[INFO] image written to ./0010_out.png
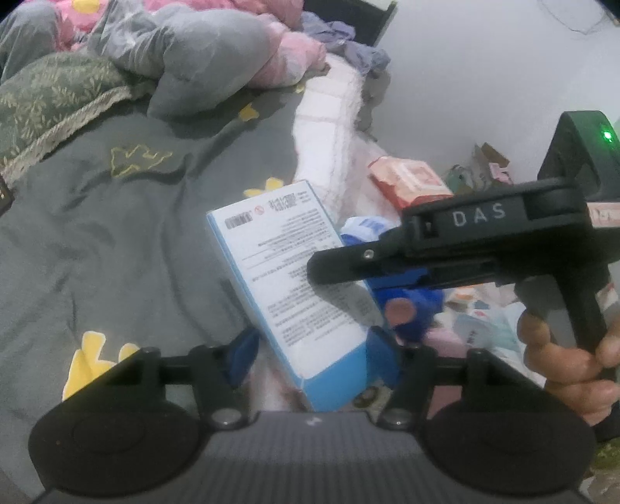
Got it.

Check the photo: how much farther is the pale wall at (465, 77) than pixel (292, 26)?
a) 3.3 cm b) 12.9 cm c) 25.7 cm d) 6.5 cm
c)
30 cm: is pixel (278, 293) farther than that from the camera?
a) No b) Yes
a)
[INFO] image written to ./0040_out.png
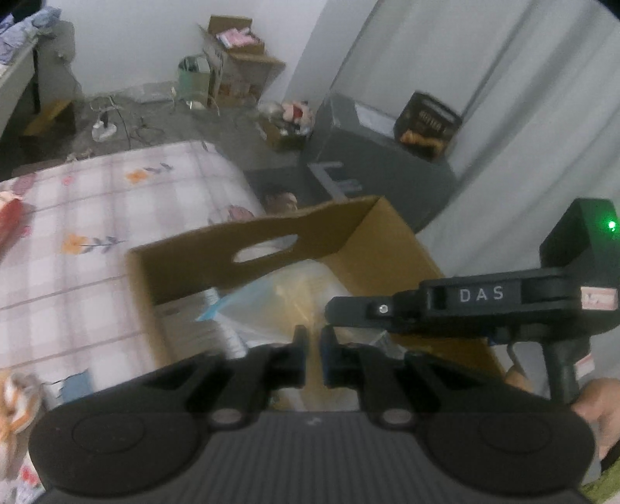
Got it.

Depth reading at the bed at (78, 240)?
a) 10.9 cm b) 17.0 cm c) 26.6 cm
c)
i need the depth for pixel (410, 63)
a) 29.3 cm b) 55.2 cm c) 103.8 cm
c)
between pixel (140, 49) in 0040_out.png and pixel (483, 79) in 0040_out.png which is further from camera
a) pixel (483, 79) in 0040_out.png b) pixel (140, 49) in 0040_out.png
b)
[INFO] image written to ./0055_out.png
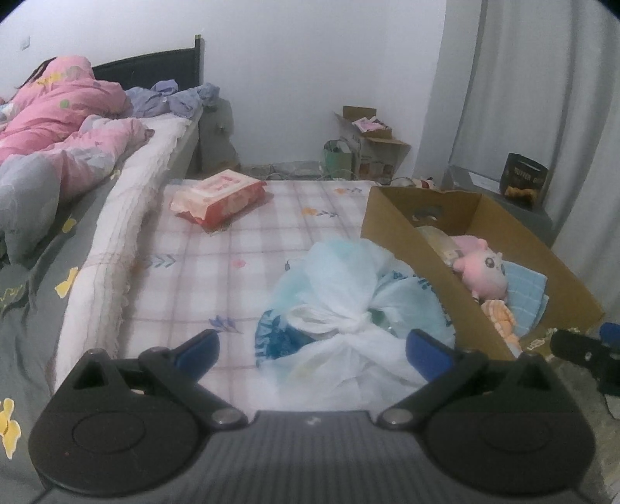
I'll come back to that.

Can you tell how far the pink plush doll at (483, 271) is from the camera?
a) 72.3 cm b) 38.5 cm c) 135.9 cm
b)
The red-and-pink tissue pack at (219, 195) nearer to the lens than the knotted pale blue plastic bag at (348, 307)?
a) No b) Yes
a)
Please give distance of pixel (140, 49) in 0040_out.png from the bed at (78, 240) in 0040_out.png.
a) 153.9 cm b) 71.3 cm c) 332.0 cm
a)
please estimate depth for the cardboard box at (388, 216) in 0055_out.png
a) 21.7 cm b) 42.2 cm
b)
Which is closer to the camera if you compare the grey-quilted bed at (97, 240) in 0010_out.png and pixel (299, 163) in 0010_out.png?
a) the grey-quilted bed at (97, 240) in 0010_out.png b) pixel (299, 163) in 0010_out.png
a)
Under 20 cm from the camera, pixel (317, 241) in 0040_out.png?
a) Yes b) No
b)
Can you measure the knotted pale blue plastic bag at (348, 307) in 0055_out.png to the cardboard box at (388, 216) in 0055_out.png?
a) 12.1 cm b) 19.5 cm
b)
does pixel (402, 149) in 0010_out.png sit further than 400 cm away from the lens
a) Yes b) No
b)
